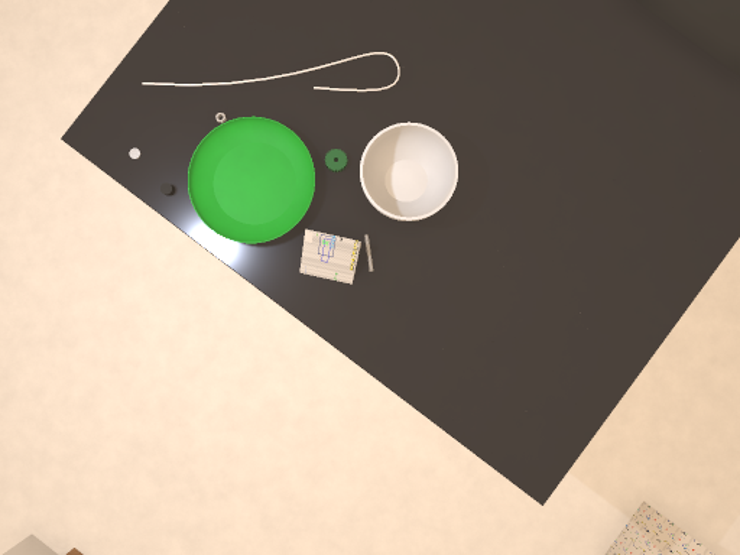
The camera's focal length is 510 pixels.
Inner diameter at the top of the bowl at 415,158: 6 inches
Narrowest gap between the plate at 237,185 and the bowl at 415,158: 3 inches
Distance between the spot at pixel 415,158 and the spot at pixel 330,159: 6 inches
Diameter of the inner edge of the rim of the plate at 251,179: 9 inches
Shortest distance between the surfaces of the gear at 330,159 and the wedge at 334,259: 5 inches
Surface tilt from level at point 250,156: 0°
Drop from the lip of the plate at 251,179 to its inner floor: 1 inch
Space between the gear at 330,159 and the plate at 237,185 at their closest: 1 inch
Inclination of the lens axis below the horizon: 88°
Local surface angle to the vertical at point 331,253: 58°
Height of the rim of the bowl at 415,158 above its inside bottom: 3 inches
